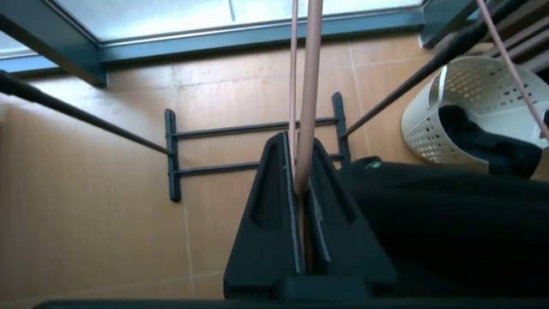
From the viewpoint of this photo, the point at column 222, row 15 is 1.26 m away.
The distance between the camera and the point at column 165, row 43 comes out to 1.27 m.
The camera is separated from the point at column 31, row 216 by 1.20 m.
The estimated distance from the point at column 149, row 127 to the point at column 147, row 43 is 0.38 m.
